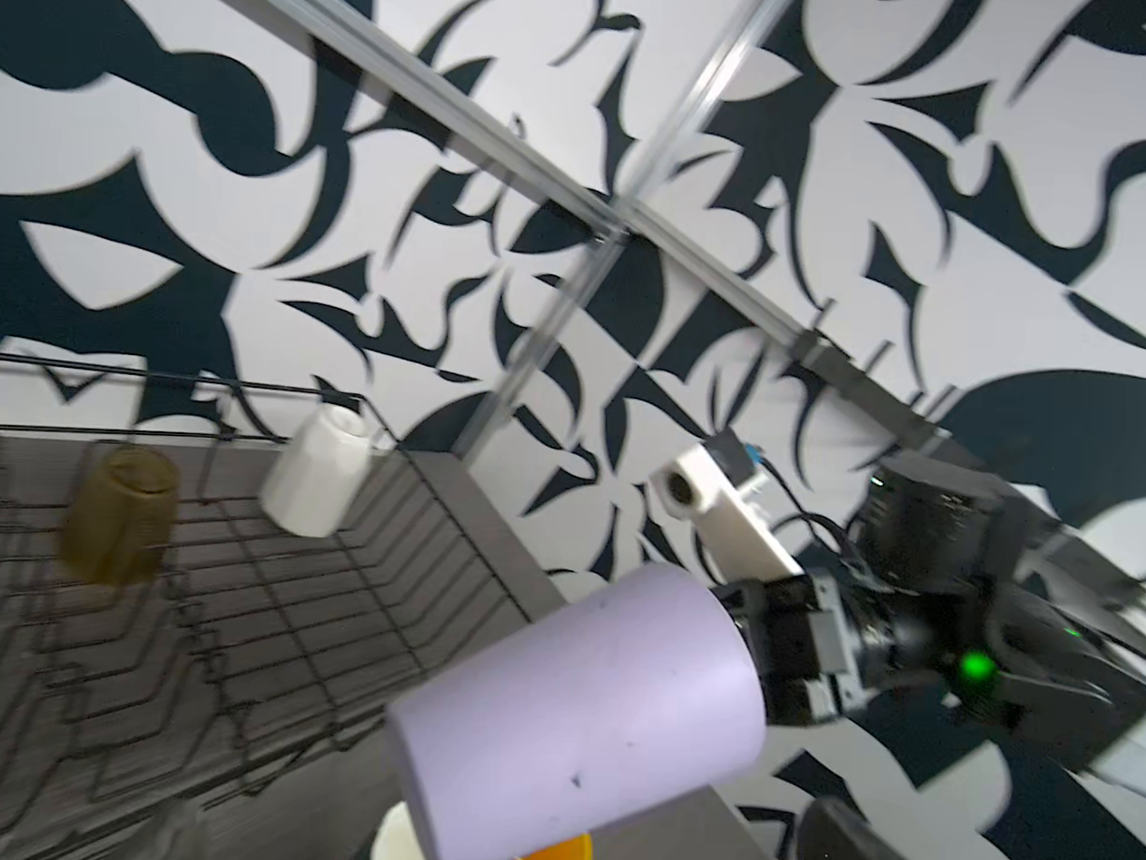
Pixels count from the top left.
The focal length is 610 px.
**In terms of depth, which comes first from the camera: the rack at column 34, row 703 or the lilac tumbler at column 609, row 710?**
the lilac tumbler

